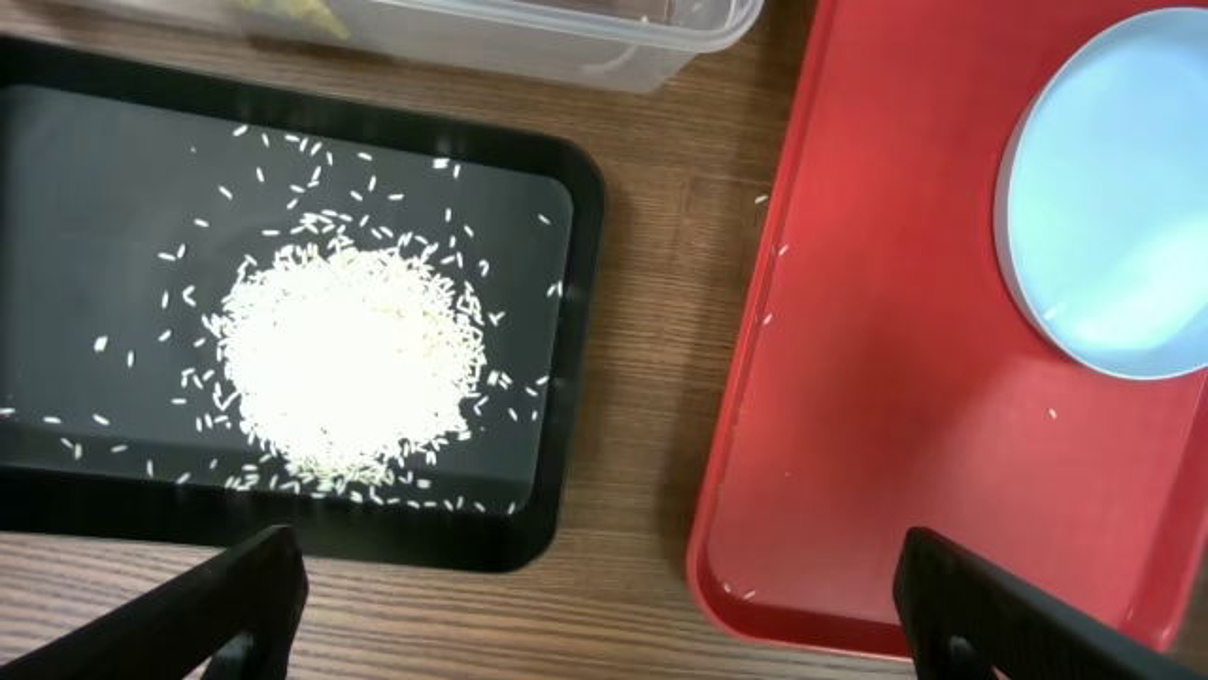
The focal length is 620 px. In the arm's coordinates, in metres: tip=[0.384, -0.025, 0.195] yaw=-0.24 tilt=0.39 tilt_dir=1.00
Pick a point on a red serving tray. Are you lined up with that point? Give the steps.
Red serving tray: pixel (891, 433)
Spot straight below the gripper: (547, 374)
Offset right in the image ≈ 0.182 m
Offset up in the image ≈ -0.035 m
Image right, in the arm's axes = (cos(yaw), sin(yaw)) = (cos(-0.24), sin(-0.24)) = (0.971, -0.238)
Image up, in the arm's axes = (-sin(yaw), cos(yaw)) = (0.238, 0.971)
Move = offset right * image right + offset up * image up = 0.182 * (0.971, -0.238) + (-0.035) * (0.238, 0.971) = (0.168, -0.077) m
New position = tip + move = (0.384, -0.025) + (0.168, -0.077) = (0.552, -0.102) m
Distance to move = sqrt(0.168^2 + (-0.077)^2) = 0.185 m
Lined up (within 0.02 m)? 0.185 >= 0.02, so no
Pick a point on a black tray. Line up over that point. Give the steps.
Black tray: pixel (95, 210)
Spot straight below the gripper: (547, 374)
Offset right in the image ≈ -0.195 m
Offset up in the image ≈ 0.074 m
Image right, in the arm's axes = (cos(yaw), sin(yaw)) = (cos(-0.24), sin(-0.24)) = (0.971, -0.238)
Image up, in the arm's axes = (-sin(yaw), cos(yaw)) = (0.238, 0.971)
Move = offset right * image right + offset up * image up = -0.195 * (0.971, -0.238) + 0.074 * (0.238, 0.971) = (-0.172, 0.118) m
New position = tip + move = (0.384, -0.025) + (-0.172, 0.118) = (0.212, 0.093) m
Distance to move = sqrt((-0.172)^2 + 0.118^2) = 0.209 m
Lined up before moving (within 0.02 m)? 0.209 >= 0.02, so no
